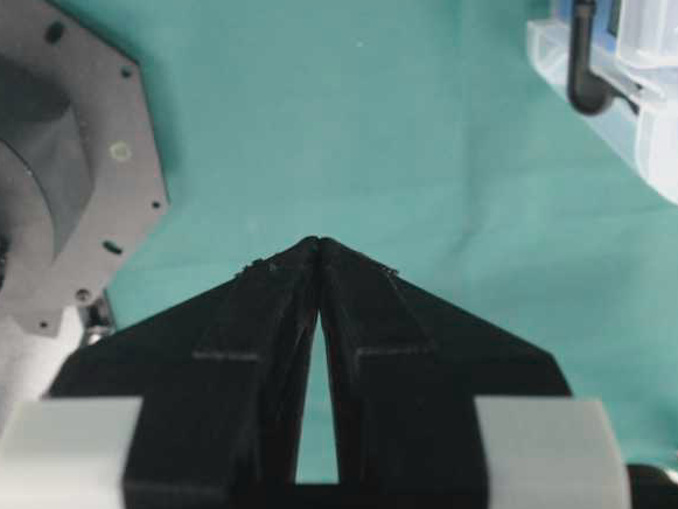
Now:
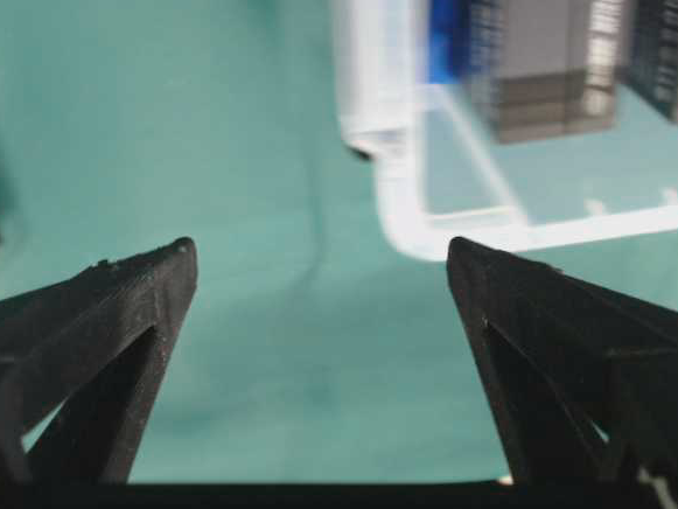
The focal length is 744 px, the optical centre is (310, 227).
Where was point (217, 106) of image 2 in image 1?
[398, 69]
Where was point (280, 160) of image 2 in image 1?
[451, 127]
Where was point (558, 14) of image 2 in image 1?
out of view
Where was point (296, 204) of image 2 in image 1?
[460, 173]
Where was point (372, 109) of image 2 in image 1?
[663, 45]
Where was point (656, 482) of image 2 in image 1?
on the gripper
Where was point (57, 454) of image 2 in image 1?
on the gripper
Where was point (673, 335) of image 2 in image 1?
on the gripper
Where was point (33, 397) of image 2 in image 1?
on the gripper
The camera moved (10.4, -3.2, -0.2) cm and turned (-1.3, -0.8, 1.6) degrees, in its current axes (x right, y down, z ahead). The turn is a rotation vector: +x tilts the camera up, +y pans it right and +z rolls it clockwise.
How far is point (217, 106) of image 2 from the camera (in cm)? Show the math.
Match in image 1: (398, 69)
Lens distortion: small
With the camera's turn undone = (398, 69) rotated by (1.3, 0.8, -1.6) degrees = (404, 48)
Parallax in x = 404 − 217 = 187 px
Pixels from centre = 404 − 310 = 94 px
Depth = (focal length × move right − pixels from centre × move ahead) ÷ parallax = (744 × 10.4 − 94 × (-0.2)) ÷ 187 = (7737.6 − (-18.8)) ÷ 187 = 7756.4 ÷ 187 = 41.5 cm
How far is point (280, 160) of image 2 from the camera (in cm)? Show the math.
Match in image 1: (451, 127)
Lens distortion: small
With the camera's turn undone = (451, 127) rotated by (1.3, 0.8, -1.6) degrees = (459, 105)
Parallax in x = 459 − 280 = 179 px
Pixels from centre = 459 − 310 = 149 px
Depth = (focal length × move right − pixels from centre × move ahead) ÷ parallax = (744 × 10.4 − 149 × (-0.2)) ÷ 179 = (7737.6 − (-29.8)) ÷ 179 = 7767.4 ÷ 179 = 43.4 cm
